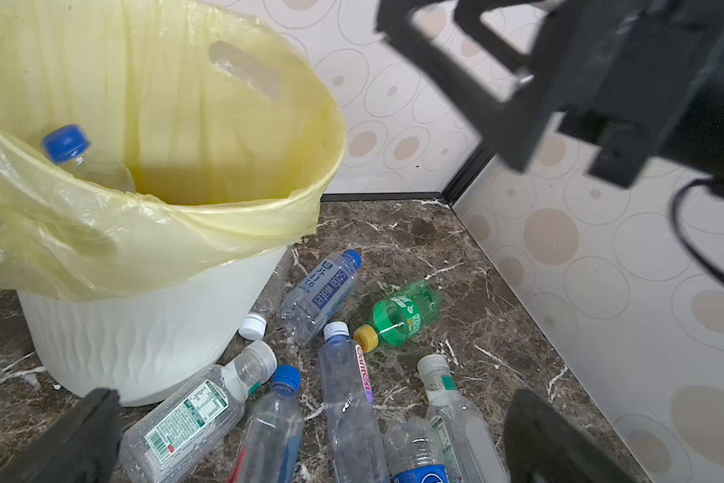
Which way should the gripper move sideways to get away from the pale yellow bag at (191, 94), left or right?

Right

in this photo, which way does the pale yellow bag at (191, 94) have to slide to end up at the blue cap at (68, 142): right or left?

Left

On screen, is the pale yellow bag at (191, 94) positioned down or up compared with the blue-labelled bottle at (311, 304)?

Up

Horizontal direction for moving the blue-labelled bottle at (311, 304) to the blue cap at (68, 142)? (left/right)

Left

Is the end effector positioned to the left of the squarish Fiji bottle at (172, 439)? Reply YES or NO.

NO

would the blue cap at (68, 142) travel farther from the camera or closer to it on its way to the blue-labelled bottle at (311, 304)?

Farther

